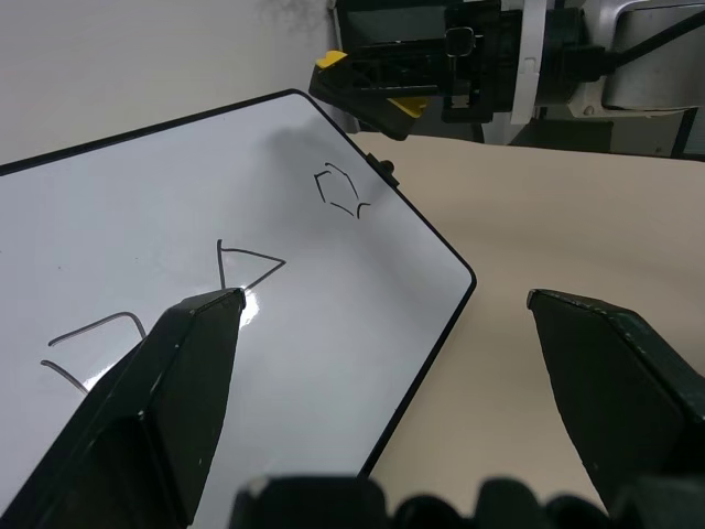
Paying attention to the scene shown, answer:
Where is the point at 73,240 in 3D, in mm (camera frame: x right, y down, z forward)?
(-117, -11, 179)

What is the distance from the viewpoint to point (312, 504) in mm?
46

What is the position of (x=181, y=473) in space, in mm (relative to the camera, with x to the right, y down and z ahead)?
(-27, 32, 67)

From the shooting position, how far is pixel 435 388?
235 mm

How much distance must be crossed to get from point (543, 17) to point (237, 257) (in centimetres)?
18.4

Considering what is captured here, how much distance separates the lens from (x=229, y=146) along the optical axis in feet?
0.828

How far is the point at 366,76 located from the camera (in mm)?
236

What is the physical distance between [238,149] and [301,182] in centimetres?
4.2

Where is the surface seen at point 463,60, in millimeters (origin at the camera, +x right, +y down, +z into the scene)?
(52, -100, 208)

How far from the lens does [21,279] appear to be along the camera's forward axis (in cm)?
16.2

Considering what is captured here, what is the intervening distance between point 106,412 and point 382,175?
280 mm

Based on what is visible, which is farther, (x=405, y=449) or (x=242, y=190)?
(x=242, y=190)

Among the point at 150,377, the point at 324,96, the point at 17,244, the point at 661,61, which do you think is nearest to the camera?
the point at 150,377

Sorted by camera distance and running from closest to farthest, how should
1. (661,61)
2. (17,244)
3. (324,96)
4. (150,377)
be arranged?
(150,377)
(17,244)
(661,61)
(324,96)

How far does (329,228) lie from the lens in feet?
0.859

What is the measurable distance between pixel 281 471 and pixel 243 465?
16 millimetres

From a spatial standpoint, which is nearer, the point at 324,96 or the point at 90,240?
the point at 90,240

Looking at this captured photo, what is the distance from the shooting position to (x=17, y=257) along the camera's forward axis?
16.5cm

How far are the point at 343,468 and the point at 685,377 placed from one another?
0.504 feet

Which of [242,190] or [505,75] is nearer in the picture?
[505,75]

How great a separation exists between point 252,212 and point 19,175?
0.103 m

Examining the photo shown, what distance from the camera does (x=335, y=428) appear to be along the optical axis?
19.7 centimetres

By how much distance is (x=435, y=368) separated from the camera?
247 millimetres
